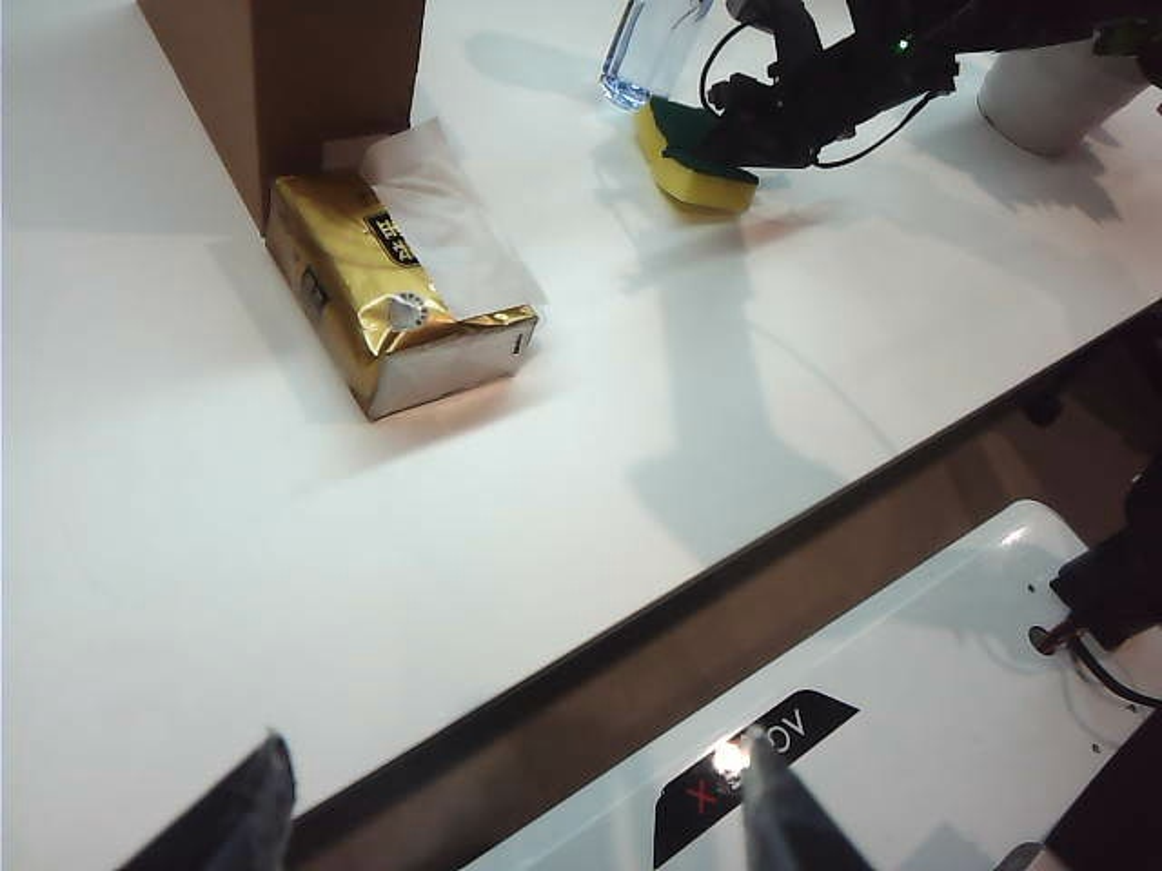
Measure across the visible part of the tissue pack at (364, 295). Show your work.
Physical size ≈ 15.0 cm
Edge pixels: (269, 223), (479, 384)
Apparent size = √((479 − 269)² + (384 − 223)²) = 265 px
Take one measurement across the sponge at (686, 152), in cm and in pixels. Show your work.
Physical size ≈ 10.6 cm
Edge pixels: (650, 100), (728, 212)
Apparent size = √((728 − 650)² + (212 − 100)²) = 136 px
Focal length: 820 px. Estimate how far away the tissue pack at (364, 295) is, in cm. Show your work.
Distance = focal length × physical size ÷ apparent size = 820 × 15.0 ÷ 265 = 46.4 cm
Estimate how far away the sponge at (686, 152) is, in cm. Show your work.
Distance = focal length × physical size ÷ apparent size = 820 × 10.6 ÷ 136 = 63.9 cm
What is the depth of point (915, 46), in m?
0.513
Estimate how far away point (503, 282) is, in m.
0.476
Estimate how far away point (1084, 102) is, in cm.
83.5
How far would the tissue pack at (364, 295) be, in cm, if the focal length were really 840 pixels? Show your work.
Distance = focal length × physical size ÷ apparent size = 840 × 15.0 ÷ 265 = 47.5 cm
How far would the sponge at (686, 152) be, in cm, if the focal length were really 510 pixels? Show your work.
Distance = focal length × physical size ÷ apparent size = 510 × 10.6 ÷ 136 = 39.8 cm
